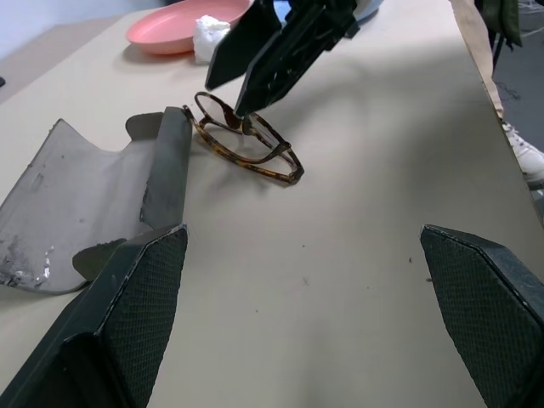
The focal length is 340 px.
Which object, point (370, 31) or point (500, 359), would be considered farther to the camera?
point (370, 31)

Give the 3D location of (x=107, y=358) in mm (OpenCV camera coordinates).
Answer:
(-29, 27, 58)

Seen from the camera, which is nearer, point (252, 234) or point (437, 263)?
point (437, 263)

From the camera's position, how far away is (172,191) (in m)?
0.227

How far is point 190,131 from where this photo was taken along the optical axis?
29.7 centimetres

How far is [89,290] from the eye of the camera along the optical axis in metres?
0.064

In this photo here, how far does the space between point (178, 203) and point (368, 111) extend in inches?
6.70

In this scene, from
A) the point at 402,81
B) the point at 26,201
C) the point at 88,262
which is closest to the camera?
the point at 88,262

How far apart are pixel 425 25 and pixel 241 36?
0.260m

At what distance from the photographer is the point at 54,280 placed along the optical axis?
21.8 cm

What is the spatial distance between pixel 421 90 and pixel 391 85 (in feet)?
0.088

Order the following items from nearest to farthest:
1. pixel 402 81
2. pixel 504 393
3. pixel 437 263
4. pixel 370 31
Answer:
pixel 504 393 < pixel 437 263 < pixel 402 81 < pixel 370 31

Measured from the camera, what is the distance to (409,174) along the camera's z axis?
220 mm

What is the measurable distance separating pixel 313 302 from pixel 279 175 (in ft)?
0.335

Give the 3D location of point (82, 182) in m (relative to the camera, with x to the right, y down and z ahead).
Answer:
(-0.154, -0.019, 0.270)

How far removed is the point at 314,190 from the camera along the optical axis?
228 millimetres

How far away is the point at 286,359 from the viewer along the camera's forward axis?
15.3 centimetres

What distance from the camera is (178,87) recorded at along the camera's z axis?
0.398m

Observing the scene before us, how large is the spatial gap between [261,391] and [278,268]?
0.064 m

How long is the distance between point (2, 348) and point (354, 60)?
37.5 cm

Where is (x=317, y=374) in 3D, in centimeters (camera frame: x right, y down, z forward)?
(1.9, 7.4, 14.5)

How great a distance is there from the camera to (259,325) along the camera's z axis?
167 mm

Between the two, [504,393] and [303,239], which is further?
[303,239]
